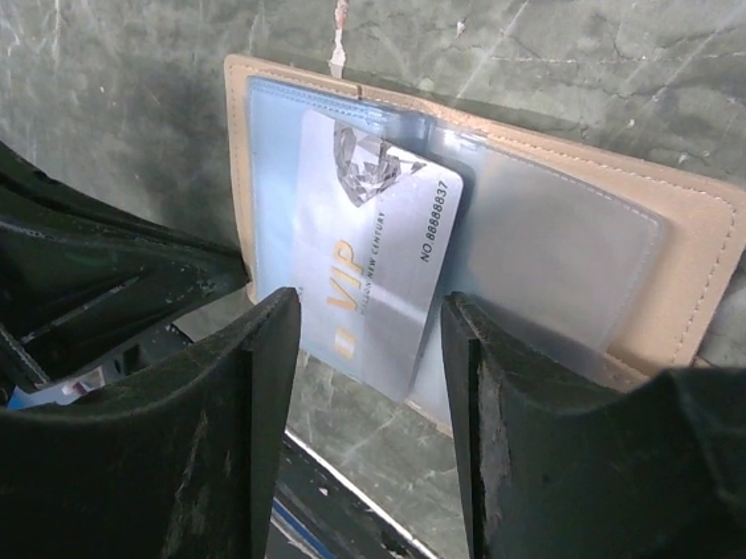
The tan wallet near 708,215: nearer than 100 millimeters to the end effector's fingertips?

Yes

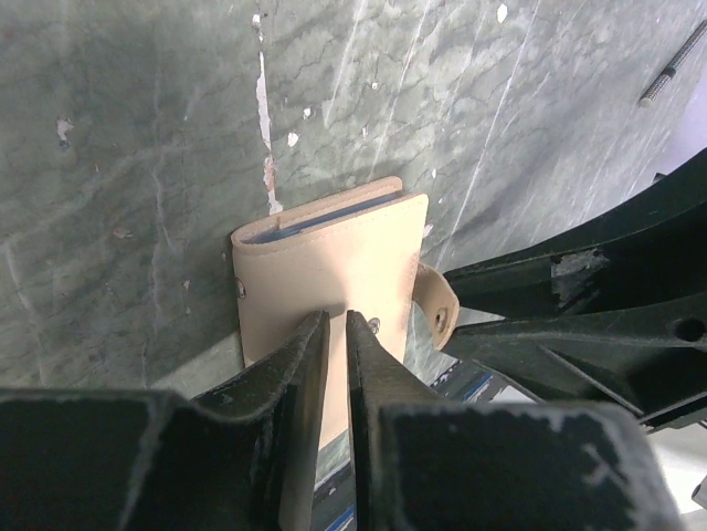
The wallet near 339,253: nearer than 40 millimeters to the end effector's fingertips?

Yes

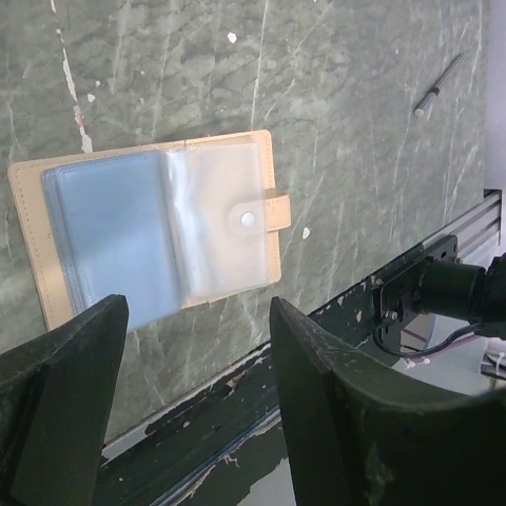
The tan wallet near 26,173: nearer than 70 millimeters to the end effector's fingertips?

No

